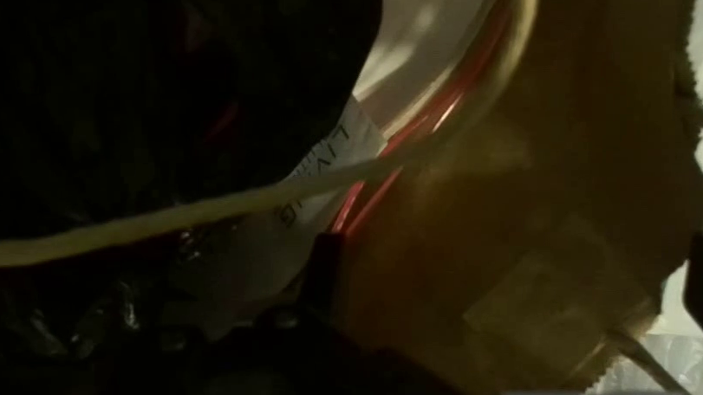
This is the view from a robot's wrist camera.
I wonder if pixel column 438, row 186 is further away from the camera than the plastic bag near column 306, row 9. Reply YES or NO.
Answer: YES.
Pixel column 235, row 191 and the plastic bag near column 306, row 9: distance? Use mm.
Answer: Approx. 58 mm.
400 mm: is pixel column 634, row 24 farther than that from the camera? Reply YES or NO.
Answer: NO.
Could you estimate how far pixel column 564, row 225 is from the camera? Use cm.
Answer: Approx. 19.2 cm.
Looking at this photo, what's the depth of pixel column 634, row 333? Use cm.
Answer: Approx. 16.7 cm.
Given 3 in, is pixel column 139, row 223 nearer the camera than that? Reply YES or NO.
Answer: NO.
